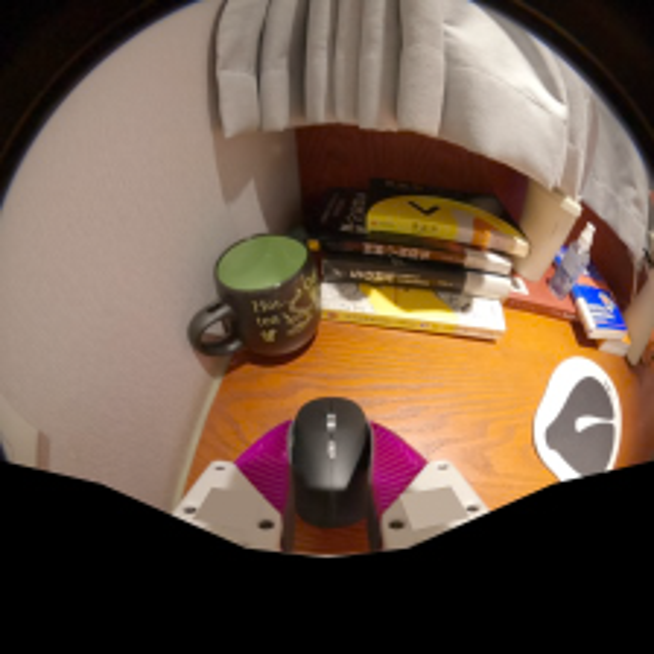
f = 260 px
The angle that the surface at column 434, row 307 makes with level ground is 7°.
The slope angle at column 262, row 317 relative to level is 81°.
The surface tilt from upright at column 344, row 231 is 82°.
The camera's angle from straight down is 38°.
